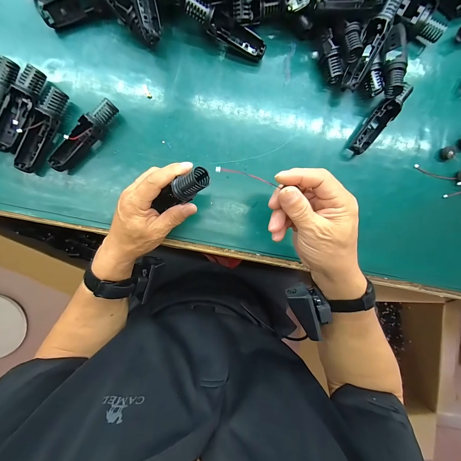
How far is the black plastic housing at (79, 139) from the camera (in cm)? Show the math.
Opposite edges: (110, 101), (55, 170)
Real span ≈ 12.6 cm
Span in pixels = sqrt((110 - 55)^2 + (170 - 101)^2) = 88 px
Focal length ≈ 230 px
Distance from the camera = focal length * real span / span in pixels = 230 * 12.6 / 88 = 32.9 cm
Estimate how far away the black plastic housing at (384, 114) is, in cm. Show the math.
Opposite edges: (410, 85), (353, 154)
Real span ≈ 14.0 cm
Span in pixels = sqrt((410 - 353)^2 + (154 - 85)^2) = 89 px
Distance from the camera = focal length * real span / span in pixels = 230 * 14.0 / 89 = 36.2 cm
